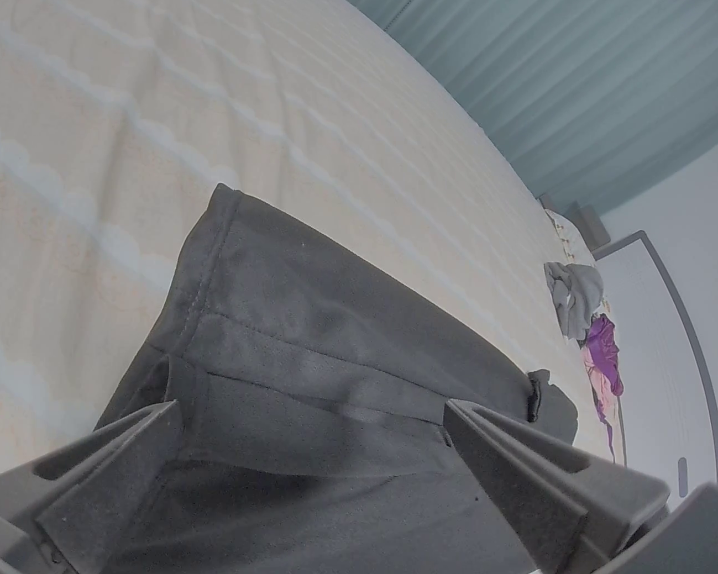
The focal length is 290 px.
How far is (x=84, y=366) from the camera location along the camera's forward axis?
3.25 inches

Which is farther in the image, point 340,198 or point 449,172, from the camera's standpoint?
point 449,172

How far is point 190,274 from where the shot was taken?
118mm

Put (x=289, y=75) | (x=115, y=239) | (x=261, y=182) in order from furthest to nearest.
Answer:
(x=289, y=75)
(x=261, y=182)
(x=115, y=239)

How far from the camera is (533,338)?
17.35 inches

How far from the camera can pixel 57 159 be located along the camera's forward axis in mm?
90

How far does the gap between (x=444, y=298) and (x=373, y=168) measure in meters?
0.155

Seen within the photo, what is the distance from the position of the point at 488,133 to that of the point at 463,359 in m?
1.572

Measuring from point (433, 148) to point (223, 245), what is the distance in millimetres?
452

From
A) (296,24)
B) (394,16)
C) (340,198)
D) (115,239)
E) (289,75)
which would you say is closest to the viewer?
(115,239)

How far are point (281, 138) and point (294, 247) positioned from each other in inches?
4.66

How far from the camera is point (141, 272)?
0.112 metres

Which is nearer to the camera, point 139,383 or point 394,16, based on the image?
point 139,383

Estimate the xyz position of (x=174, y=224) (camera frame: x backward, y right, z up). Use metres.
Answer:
(-0.132, -0.099, 0.033)

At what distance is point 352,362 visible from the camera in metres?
0.159

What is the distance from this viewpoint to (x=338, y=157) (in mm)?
260

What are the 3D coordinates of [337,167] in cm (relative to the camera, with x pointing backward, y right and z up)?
(-25.2, -1.8, 11.1)

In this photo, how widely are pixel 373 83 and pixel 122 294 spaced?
0.502 meters

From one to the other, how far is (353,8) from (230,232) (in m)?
1.210

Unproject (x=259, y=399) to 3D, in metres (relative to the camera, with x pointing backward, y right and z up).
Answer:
(-0.117, -0.043, -0.050)

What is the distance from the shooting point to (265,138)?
201 millimetres

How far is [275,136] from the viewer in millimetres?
211

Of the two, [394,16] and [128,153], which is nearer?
[128,153]
